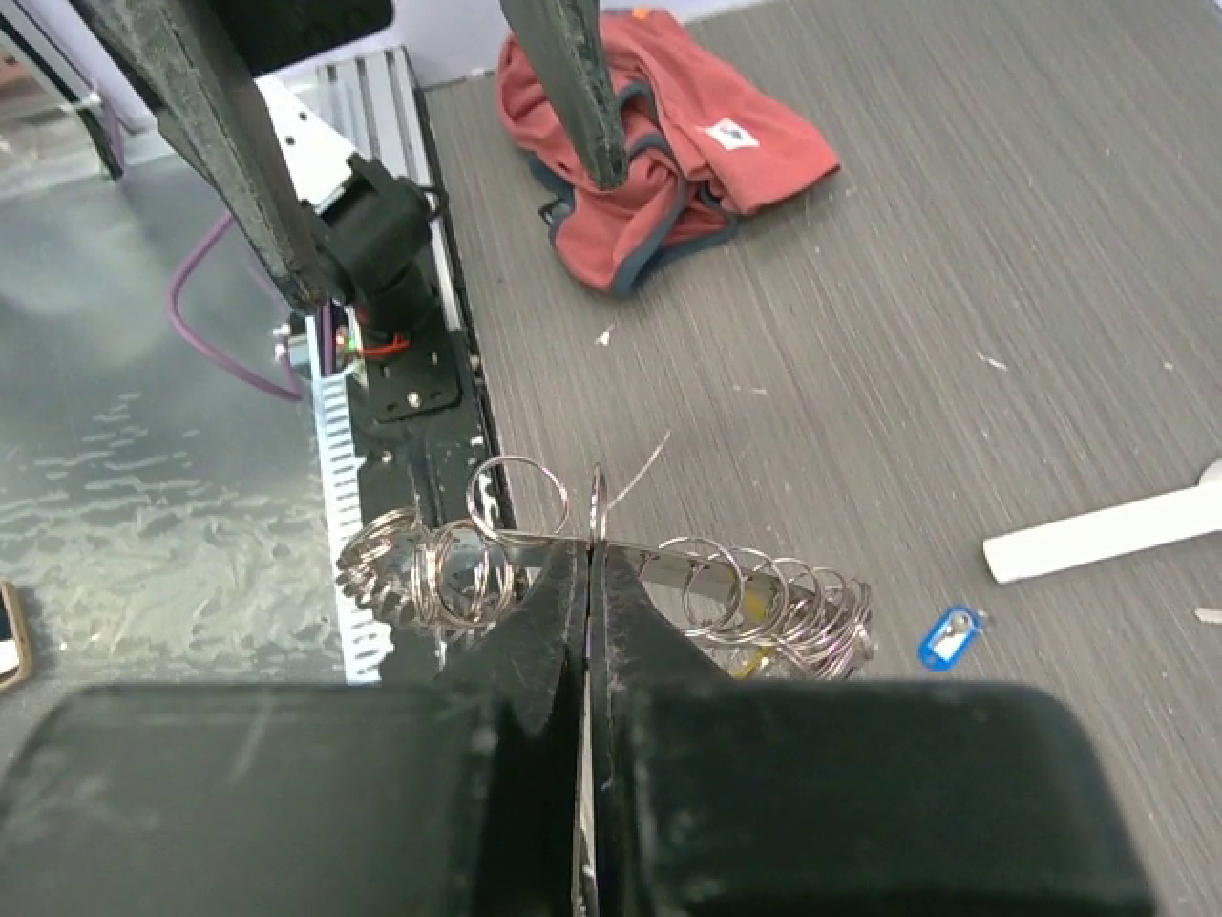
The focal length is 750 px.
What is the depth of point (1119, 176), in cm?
60.5
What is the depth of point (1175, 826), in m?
0.43
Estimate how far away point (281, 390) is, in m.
0.60
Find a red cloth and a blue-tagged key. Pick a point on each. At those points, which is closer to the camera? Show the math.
Red cloth: at (718, 151), depth ~ 57.5 cm
Blue-tagged key: at (961, 621), depth ~ 48.7 cm
Depths: 48.7 < 57.5
Closer: blue-tagged key
